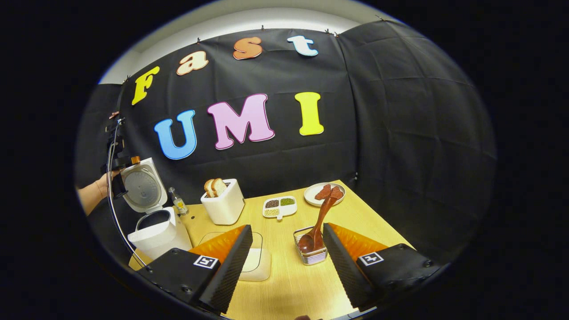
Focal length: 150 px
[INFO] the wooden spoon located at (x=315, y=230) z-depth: 31.6 cm
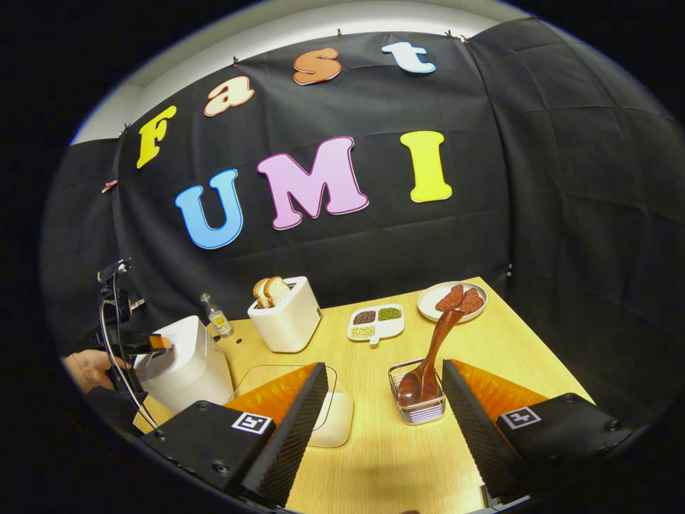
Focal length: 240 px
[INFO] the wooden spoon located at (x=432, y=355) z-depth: 30.0 cm
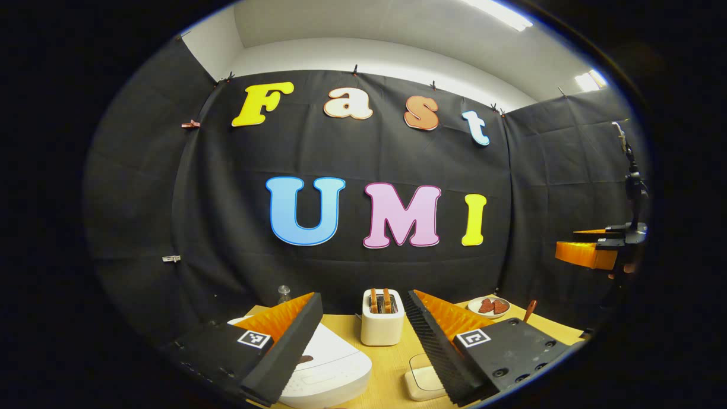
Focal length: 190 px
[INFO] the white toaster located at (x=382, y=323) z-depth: 42.5 cm
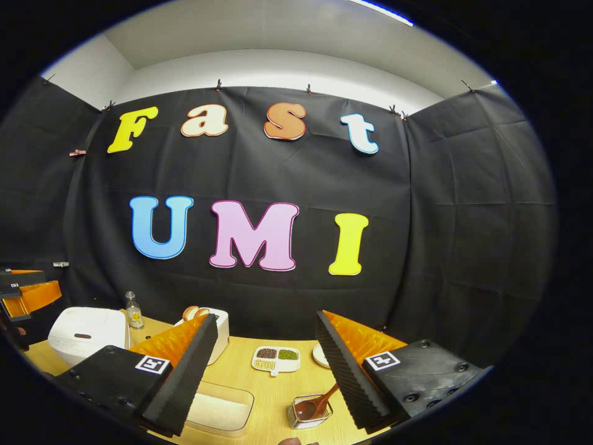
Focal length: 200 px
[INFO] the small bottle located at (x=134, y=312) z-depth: 48.0 cm
